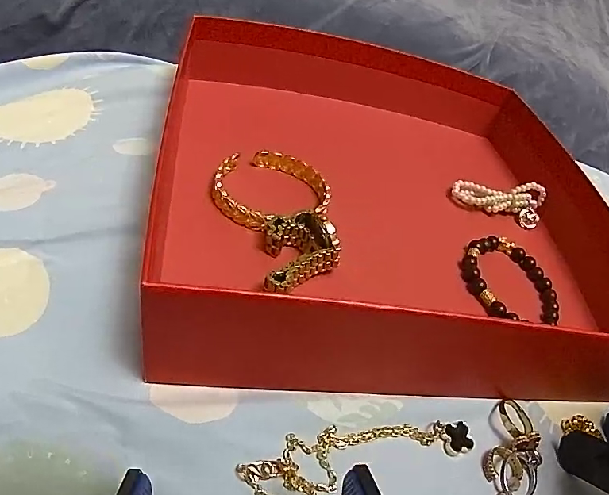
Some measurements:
* **the surface at (552, 277) depth value:** 26.5 centimetres
* **the surface at (109, 62) distance to camera:** 31.8 centimetres
* **the surface at (476, 170) distance from viewpoint:** 32.7 centimetres
* **depth reading for the surface at (370, 483):** 10.2 centimetres
